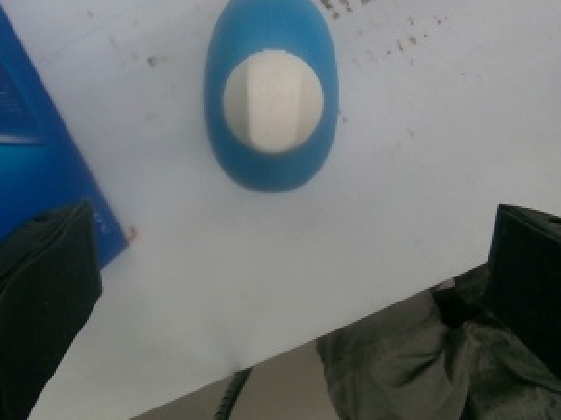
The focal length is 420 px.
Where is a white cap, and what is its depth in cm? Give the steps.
Position in the image: (272, 93)
Endpoints: (237, 137), (308, 66)
Size in pixels = sqrt((308 - 237)**2 + (137 - 66)**2) = 100 px
True size ~ 3.1 cm
Depth = focal length * true size / size in pixels = 420 * 3.1 / 100 = 13.0 cm
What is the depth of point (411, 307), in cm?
48.1
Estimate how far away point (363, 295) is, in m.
0.342
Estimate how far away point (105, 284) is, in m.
0.346
